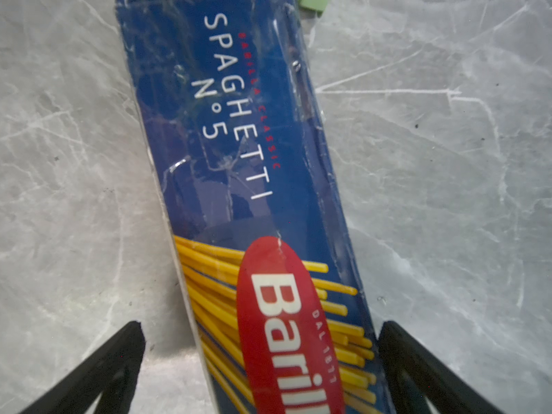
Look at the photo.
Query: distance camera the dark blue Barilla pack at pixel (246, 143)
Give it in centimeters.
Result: 8.4
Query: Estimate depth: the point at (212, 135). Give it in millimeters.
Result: 82
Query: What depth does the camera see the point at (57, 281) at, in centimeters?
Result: 10.6
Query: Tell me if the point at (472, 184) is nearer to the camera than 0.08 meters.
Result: No.
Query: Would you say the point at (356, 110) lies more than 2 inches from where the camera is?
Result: Yes.
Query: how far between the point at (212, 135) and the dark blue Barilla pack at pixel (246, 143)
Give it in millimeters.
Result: 12
